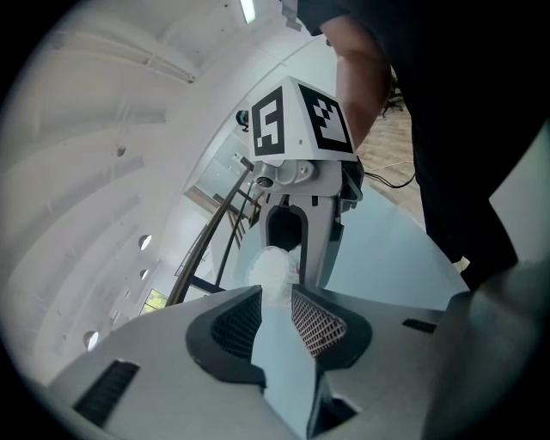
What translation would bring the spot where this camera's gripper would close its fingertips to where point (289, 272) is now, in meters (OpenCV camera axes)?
(0.006, -0.003, 0.010)

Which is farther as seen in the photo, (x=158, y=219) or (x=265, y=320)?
(x=158, y=219)

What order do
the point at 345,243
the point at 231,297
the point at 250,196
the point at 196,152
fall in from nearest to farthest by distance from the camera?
the point at 231,297, the point at 345,243, the point at 250,196, the point at 196,152

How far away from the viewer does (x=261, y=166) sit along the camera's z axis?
0.428ft

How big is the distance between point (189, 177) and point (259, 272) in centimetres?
438.8

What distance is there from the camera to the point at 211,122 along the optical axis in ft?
8.850

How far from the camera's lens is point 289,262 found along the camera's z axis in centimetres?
12.4

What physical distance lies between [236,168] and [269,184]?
5.133 meters

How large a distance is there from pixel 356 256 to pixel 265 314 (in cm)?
35.1

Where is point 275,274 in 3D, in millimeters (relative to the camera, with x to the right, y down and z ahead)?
(0, 52, 121)

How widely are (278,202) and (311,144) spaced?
0.075 m

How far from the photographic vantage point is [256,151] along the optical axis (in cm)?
12.9

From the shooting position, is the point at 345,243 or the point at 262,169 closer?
the point at 262,169

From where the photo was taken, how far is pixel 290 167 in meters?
0.123

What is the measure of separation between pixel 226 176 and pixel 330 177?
5229mm

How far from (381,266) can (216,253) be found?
2.816 metres

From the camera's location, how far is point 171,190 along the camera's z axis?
341.6cm

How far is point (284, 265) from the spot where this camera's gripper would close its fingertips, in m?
0.016

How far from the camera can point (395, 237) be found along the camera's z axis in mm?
222

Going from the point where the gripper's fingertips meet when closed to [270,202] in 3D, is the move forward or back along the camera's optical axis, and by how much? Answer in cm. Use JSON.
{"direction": "forward", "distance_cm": 4.8}

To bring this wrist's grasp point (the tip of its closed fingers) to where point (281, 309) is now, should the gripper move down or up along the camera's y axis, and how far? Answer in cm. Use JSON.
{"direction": "down", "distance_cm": 22.7}

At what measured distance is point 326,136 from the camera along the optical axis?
3.77 inches

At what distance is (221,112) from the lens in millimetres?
2615

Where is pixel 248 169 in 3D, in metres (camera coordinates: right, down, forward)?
(-0.616, -1.205, 2.893)

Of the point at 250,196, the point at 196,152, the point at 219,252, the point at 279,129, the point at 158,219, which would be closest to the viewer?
the point at 279,129

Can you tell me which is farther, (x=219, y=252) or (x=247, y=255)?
(x=219, y=252)

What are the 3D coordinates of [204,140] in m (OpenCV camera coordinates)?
(-1.907, -2.171, 2.913)
